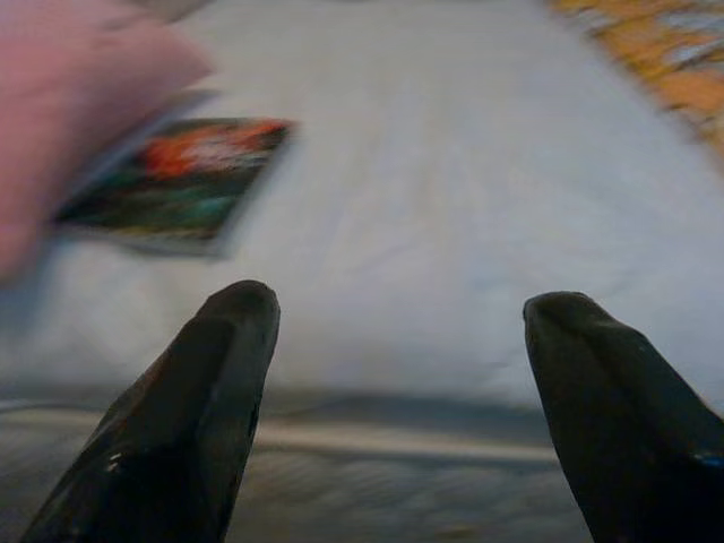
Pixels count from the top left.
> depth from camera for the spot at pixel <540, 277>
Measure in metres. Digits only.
0.331
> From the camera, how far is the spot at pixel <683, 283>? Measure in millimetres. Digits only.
334
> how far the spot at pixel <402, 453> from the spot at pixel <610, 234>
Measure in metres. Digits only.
0.238
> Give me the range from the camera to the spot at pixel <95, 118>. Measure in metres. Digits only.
0.371
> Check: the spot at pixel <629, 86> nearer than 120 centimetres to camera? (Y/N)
Y
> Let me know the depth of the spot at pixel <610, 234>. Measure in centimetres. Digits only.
36.8
